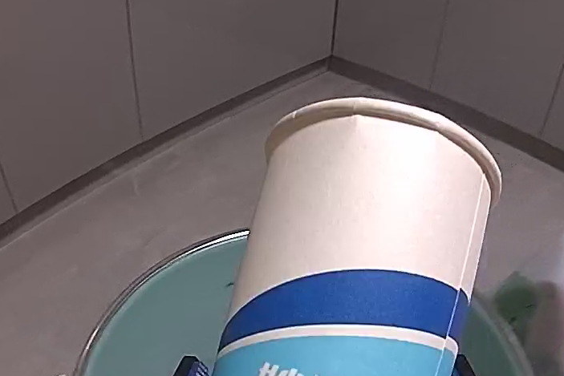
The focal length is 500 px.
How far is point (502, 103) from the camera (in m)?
1.459
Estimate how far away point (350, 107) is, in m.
0.097
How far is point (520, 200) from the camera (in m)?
1.351
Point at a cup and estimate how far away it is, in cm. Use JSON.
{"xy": [358, 272], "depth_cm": 9.0}
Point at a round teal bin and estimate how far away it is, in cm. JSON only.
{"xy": [170, 316], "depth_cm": 27.1}
